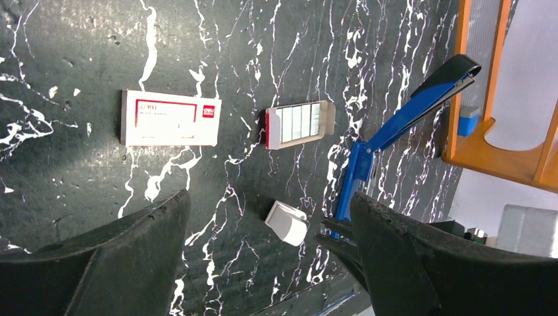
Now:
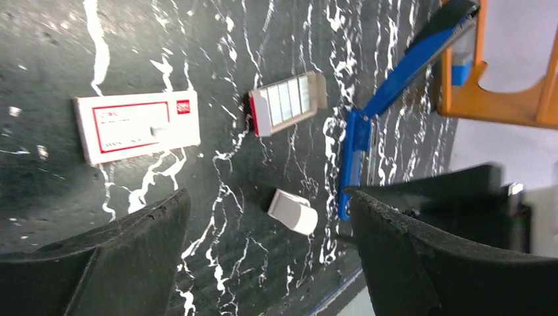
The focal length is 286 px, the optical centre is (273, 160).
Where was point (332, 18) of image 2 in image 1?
[350, 57]
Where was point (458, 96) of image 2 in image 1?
[463, 146]
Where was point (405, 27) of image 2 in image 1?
[417, 74]
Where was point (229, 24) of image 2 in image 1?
[259, 50]
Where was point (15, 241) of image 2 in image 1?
[51, 198]
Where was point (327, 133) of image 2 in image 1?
[331, 159]
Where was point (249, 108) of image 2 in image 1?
[263, 123]
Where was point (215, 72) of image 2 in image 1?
[240, 87]
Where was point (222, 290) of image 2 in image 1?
[211, 286]
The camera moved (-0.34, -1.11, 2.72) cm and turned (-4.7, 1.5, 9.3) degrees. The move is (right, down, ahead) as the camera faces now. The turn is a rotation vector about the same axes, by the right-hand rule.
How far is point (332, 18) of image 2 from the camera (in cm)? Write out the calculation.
Match in image 1: (350, 57)
Lens distortion: small
Corrected for the turn = (350, 57) rotated by (4.7, -1.5, -9.3) degrees = (325, 19)
Disparity in x = 325 - 332 = -7 px, too small to triangulate
Depth: about 28.9 cm
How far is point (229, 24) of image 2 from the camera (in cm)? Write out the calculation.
Match in image 1: (259, 50)
Lens distortion: small
Corrected for the turn = (259, 50) rotated by (4.7, -1.5, -9.3) degrees = (231, 26)
Disparity in x = 231 - 229 = 2 px, too small to triangulate
Depth: about 21.2 cm
